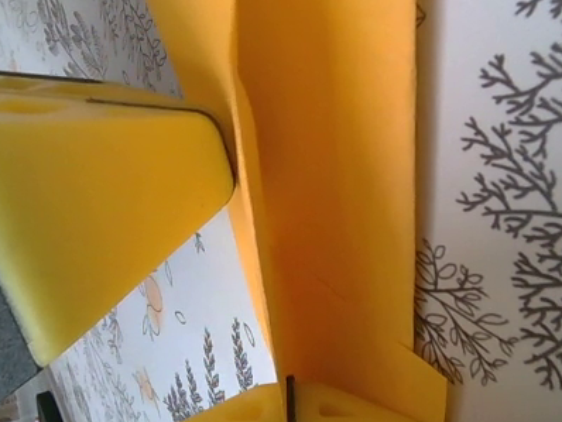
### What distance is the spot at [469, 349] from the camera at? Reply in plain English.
Relative to the camera, the spot at [469, 349] sits at a depth of 6.8 centimetres.

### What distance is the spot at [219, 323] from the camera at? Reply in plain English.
Relative to the camera, the spot at [219, 323] sits at a depth of 13.0 centimetres.

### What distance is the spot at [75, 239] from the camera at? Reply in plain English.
Relative to the camera, the spot at [75, 239] sits at a depth of 7.5 centimetres.

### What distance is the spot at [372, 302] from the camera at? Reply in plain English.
Relative to the camera, the spot at [372, 302] sits at a depth of 7.9 centimetres.

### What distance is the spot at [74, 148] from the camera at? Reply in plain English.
Relative to the camera, the spot at [74, 148] sits at a depth of 7.3 centimetres.

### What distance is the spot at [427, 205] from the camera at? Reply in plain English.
Relative to the camera, the spot at [427, 205] sits at a depth of 6.9 centimetres.

